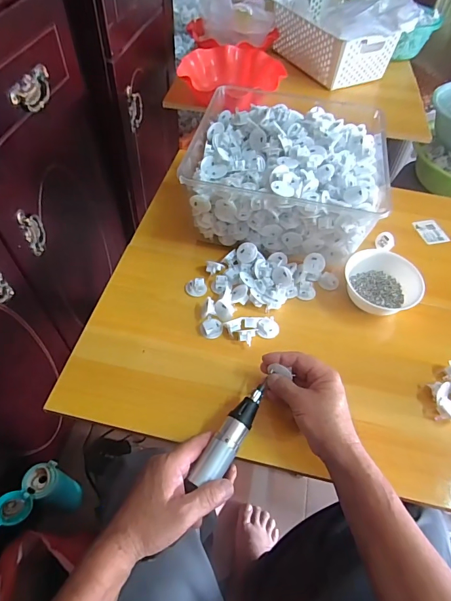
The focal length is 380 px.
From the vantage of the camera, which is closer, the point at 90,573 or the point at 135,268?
the point at 90,573

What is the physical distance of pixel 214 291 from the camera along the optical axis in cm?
59.2

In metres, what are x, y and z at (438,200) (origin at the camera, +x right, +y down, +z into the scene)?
(0.402, -0.189, 0.720)

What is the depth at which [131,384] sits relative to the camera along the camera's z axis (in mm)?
494

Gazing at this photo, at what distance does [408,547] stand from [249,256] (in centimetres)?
41.1

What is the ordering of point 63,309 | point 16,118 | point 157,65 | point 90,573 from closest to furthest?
point 90,573
point 16,118
point 63,309
point 157,65

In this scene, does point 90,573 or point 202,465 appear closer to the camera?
point 90,573

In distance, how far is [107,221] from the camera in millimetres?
852

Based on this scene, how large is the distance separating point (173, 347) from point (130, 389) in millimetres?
82

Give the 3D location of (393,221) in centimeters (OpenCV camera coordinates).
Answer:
(31.2, -14.7, 70.6)

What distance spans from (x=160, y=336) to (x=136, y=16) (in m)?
0.61

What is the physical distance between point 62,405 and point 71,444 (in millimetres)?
481

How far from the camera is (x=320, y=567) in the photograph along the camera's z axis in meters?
0.49

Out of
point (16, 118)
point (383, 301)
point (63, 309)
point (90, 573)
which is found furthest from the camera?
point (63, 309)

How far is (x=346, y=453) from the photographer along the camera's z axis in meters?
0.39

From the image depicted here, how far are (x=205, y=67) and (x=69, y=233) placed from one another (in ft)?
1.60

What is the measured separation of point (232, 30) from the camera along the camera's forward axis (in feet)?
2.90

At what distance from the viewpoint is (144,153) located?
89.2 cm

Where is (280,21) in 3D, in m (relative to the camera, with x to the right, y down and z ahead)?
(0.133, -0.679, 0.929)

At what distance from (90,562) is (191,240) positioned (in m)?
0.46

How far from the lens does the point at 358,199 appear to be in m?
0.54

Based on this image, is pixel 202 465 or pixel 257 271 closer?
pixel 202 465

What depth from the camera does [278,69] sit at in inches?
32.53
